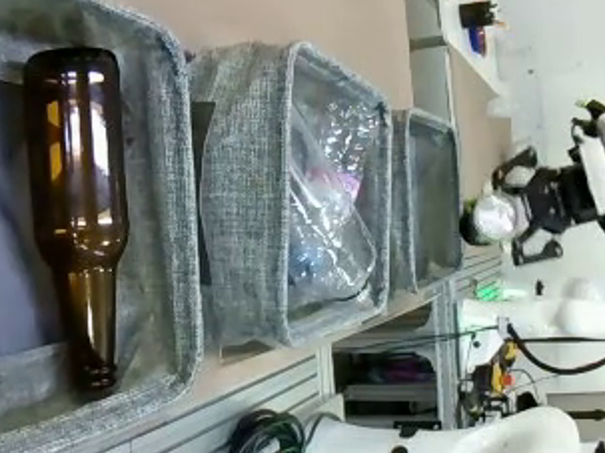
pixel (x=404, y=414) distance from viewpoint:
7.5ft
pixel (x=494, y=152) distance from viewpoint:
7.8ft
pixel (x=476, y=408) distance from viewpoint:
7.0ft
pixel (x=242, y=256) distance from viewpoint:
1.6ft
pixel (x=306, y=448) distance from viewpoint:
3.3ft
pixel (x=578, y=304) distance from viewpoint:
6.8ft
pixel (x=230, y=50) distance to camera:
1.7ft
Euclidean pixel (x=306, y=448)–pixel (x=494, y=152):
5.3ft
